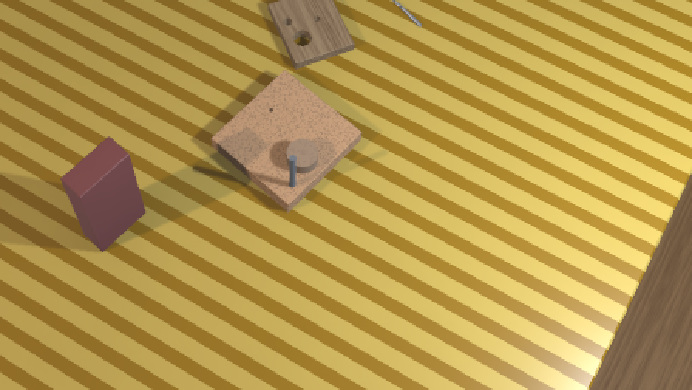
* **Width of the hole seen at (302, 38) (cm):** 2
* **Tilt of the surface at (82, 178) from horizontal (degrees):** 0
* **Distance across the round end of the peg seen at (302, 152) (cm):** 3
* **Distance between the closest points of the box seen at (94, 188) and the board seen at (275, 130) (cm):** 9
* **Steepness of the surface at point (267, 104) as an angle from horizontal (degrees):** 1
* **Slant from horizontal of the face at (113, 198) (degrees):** 90
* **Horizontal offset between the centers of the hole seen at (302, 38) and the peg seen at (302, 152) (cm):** 13
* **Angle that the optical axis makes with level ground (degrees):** 66
